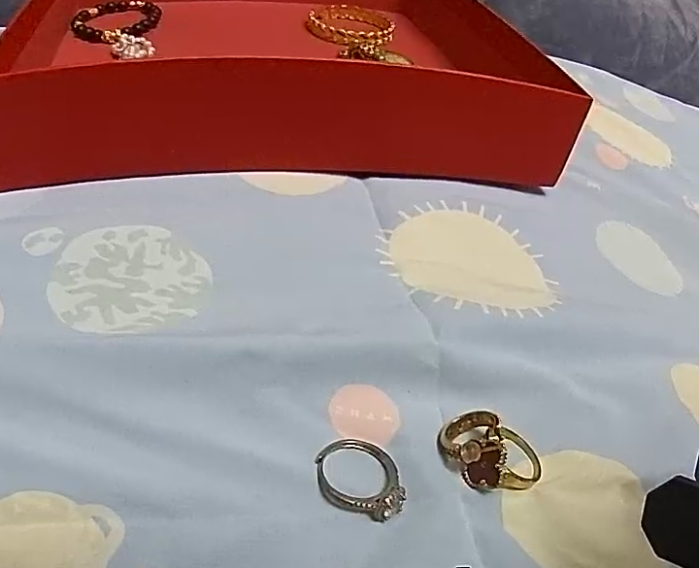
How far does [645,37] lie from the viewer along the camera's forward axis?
0.902 metres

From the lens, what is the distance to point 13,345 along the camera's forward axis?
15.2 cm

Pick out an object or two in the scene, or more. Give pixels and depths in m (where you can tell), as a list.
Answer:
- silver ring (361, 481)
- red stone (487, 451): 0.149 m
- gold bracelet (351, 21)
- red tray (269, 116): 0.216 m
- dark bead bracelet (116, 19)

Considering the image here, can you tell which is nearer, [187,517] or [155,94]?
[187,517]

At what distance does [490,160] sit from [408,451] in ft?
0.476

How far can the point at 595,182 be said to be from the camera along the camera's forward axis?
294 millimetres

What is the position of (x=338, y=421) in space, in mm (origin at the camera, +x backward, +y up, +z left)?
(-155, -36, 3)

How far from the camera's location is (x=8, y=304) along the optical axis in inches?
6.42

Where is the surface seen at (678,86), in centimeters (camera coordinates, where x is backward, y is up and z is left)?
(-95.1, 39.6, -59.1)

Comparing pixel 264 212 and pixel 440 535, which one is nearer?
pixel 440 535

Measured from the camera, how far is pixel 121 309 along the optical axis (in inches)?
6.68

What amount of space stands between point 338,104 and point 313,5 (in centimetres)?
23.5

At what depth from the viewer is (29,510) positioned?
0.387ft

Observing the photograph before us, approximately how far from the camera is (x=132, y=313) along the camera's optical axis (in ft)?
0.557

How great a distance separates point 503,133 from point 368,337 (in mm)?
117

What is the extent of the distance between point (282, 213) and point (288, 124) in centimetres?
3.4

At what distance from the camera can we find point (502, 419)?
16.6cm

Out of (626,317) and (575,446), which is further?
(626,317)
